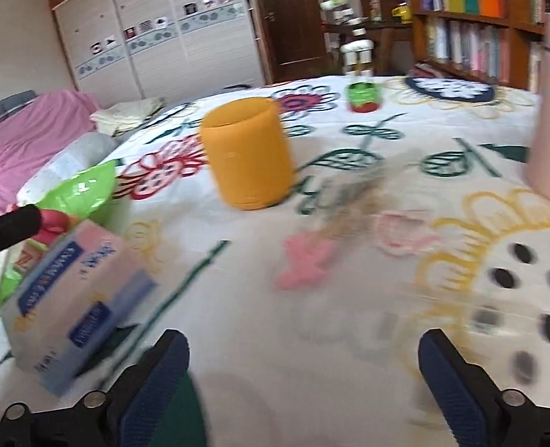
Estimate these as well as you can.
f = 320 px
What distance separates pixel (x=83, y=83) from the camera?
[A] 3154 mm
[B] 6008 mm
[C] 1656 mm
[A] 3154 mm

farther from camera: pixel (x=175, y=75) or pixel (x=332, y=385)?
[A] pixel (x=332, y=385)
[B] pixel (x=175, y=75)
[B] pixel (x=175, y=75)

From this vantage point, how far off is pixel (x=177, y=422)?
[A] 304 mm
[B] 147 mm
[B] 147 mm

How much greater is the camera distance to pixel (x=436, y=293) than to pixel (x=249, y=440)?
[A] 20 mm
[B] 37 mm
[B] 37 mm

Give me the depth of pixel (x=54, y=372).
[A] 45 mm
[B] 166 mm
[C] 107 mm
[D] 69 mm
[B] 166 mm

